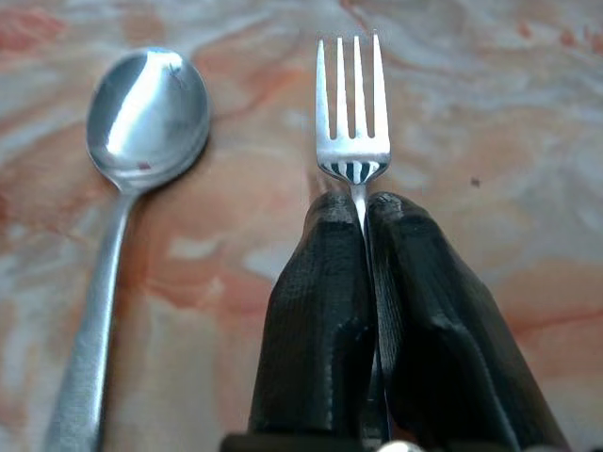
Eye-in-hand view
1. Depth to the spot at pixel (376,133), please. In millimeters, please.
Maybe 142 millimeters.
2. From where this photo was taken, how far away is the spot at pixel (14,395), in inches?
3 inches.
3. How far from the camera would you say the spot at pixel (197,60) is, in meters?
The camera is 0.17 meters from the spot at pixel (197,60).
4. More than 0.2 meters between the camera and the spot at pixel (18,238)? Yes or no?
no
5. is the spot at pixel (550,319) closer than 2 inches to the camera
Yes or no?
no
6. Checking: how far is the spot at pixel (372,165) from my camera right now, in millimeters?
134 millimeters, roughly.
